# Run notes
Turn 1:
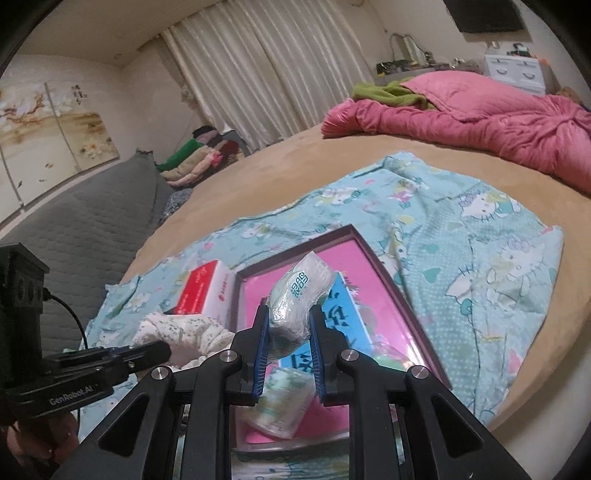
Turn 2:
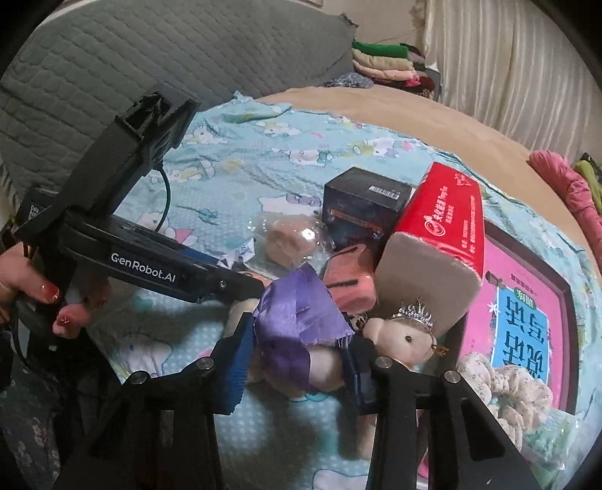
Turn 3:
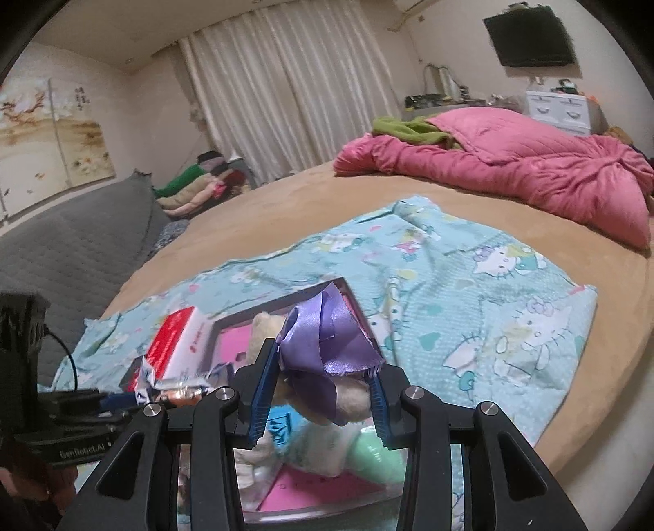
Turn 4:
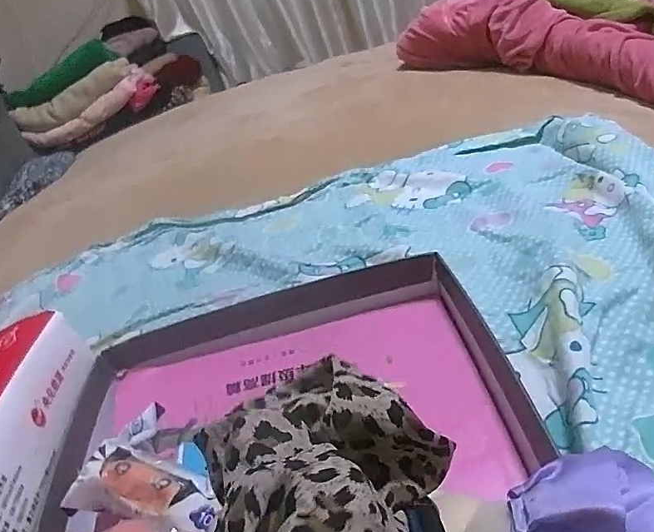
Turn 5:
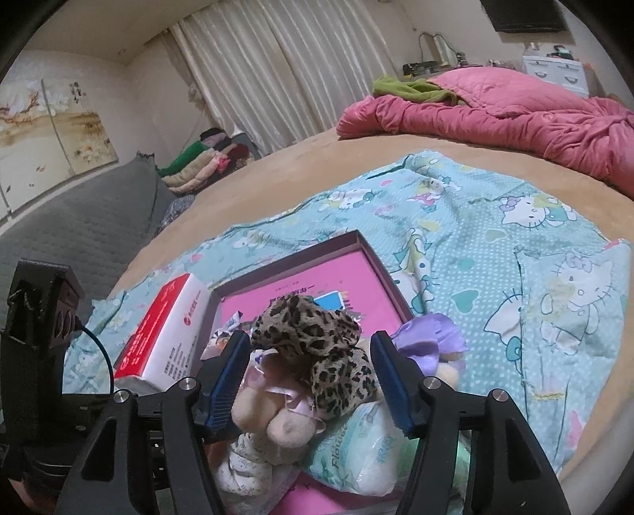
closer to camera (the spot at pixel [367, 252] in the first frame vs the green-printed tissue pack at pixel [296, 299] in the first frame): The green-printed tissue pack at pixel [296, 299] in the first frame
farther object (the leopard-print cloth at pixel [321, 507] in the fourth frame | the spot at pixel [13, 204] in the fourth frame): The spot at pixel [13, 204] in the fourth frame
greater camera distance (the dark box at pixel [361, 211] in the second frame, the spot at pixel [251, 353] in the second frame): The dark box at pixel [361, 211] in the second frame
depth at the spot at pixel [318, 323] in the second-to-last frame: 31.5 cm
